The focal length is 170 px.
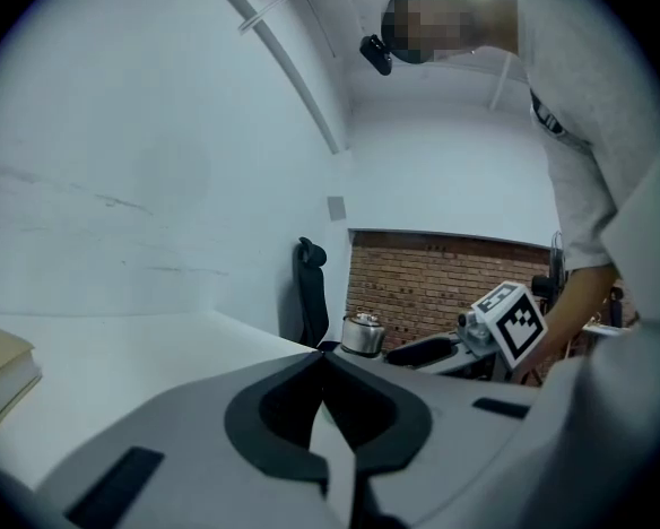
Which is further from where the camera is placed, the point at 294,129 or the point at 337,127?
the point at 337,127

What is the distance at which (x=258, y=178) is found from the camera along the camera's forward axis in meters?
0.708

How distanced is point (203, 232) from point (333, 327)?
1361mm

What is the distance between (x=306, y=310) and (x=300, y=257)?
37.1 cm

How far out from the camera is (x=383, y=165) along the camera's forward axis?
1.549 metres

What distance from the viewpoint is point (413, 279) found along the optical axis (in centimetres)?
152.3

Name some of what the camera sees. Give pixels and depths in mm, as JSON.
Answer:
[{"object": "cup", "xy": [362, 334], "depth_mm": 186}]

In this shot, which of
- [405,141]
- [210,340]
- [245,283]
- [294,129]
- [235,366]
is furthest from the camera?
[405,141]

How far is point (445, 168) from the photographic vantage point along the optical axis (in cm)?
134.8

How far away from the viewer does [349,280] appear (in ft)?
5.650

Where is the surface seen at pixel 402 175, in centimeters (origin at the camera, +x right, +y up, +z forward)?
(70.7, 85.7, 148.0)

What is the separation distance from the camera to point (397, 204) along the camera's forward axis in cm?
147.8

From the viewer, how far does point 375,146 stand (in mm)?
1596

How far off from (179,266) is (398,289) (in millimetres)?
1614

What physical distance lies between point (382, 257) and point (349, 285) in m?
0.432

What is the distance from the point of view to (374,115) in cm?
164.8

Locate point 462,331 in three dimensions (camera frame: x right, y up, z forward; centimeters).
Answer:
(17.4, -8.7, 18.3)

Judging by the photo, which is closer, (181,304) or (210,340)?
(210,340)
